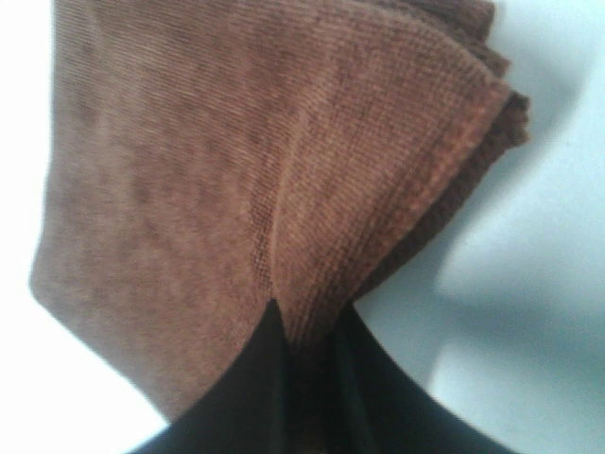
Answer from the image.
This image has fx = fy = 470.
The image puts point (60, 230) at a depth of 186 mm.
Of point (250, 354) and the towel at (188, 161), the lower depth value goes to point (250, 354).
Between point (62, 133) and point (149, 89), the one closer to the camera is point (149, 89).
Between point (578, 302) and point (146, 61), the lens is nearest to point (578, 302).
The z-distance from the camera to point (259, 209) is 126 mm.
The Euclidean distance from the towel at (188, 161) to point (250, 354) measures 71 mm.
